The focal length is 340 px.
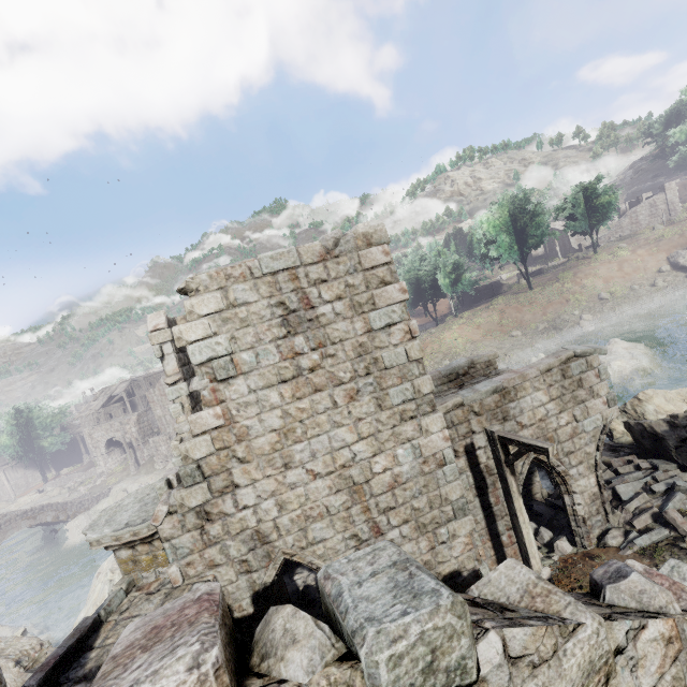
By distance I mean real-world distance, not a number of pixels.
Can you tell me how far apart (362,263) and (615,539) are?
10401 millimetres

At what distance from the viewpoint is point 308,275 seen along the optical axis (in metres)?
6.84

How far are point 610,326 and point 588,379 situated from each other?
29984 mm

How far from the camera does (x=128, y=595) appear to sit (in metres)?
6.59

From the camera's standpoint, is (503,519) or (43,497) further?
(43,497)

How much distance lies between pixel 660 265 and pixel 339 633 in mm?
51210

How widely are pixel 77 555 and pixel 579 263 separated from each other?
6267 centimetres

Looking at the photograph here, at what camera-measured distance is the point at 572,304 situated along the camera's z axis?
3850cm

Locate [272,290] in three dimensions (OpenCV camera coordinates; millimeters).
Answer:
(-1387, -1033, 6676)

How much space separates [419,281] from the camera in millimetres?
50125

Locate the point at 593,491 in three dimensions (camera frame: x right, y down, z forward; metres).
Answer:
(7.26, 4.29, 9.99)

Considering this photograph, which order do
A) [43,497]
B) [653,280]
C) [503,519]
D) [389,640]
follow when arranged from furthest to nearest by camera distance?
1. [43,497]
2. [653,280]
3. [503,519]
4. [389,640]

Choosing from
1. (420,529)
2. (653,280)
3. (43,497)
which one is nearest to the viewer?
(420,529)

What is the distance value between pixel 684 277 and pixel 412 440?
44962 mm

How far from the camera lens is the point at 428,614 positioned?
6.64ft

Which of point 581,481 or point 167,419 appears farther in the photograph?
point 167,419

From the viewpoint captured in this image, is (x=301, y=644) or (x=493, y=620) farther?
(x=493, y=620)

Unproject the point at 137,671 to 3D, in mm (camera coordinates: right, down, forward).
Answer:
(-985, 1572, 1646)

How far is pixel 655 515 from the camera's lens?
9641 mm

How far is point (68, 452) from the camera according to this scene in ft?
210

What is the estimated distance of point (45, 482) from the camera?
2151 inches

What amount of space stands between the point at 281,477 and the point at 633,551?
9638mm

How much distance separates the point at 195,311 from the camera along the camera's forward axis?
6.30 m
